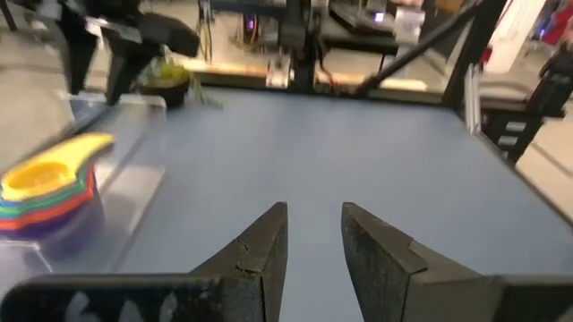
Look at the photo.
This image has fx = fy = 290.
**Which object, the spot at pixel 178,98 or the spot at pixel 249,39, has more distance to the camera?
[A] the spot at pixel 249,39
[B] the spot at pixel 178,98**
A

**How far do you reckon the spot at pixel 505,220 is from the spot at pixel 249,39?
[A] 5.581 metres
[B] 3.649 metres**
B

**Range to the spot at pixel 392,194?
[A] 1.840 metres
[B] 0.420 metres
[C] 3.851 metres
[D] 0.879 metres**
B

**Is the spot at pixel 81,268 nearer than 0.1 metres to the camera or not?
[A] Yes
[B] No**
B

